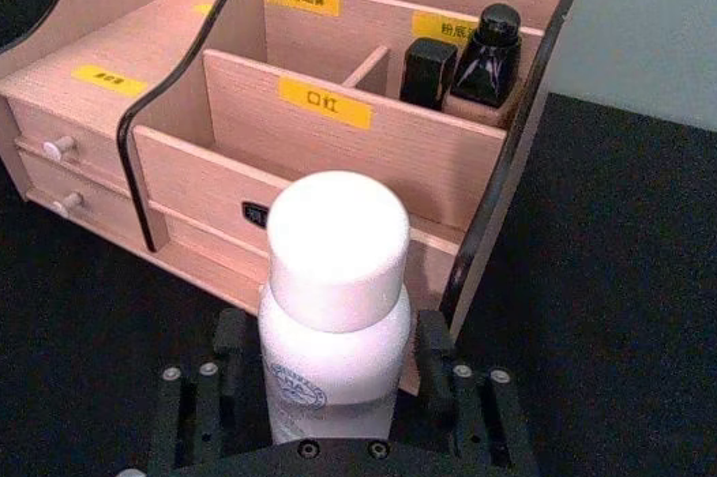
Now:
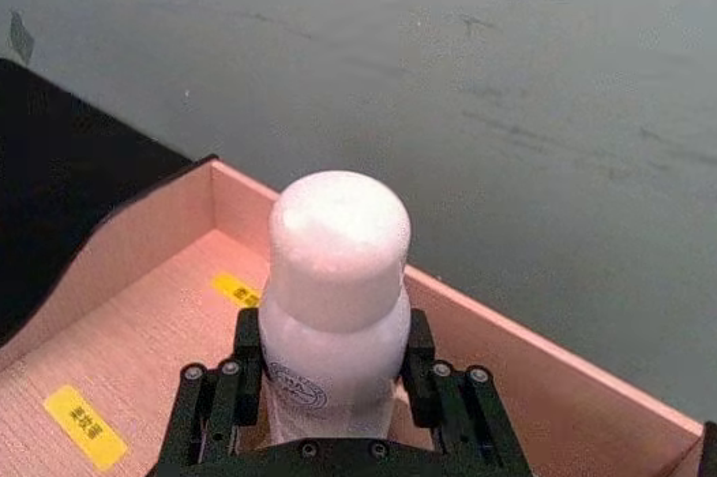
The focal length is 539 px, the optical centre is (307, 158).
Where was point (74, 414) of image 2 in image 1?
[98, 76]
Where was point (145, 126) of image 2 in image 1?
out of view
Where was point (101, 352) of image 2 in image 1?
[109, 48]
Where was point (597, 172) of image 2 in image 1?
out of view
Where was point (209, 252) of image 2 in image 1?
out of view
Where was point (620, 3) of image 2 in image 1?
out of view
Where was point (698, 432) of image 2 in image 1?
out of view
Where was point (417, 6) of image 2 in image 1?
out of view
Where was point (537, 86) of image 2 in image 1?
out of view
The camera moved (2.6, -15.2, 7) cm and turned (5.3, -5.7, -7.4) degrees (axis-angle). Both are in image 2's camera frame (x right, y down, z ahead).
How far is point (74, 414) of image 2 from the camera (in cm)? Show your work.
Same point in image 1: (98, 76)
Lens distortion: small
Without the rotation = (98, 76) rotated by (-5.3, 5.7, 7.4) degrees = (168, 106)
Shift in y = 106 - 414 = -308 px
Pixels from centre = 106 - 158 = -52 px
Depth = (focal length * move down - pixels from centre * move ahead) / shift = (539 * (-15.2) - (-52) * 7) / (-308) = (-8192.8 - (-364)) / (-308) = -7828.8 / (-308) = 25.4 cm
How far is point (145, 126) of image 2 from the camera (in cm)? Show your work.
Same point in image 1: out of view, so can't triangulate
Depth by eye: about 61.2 cm
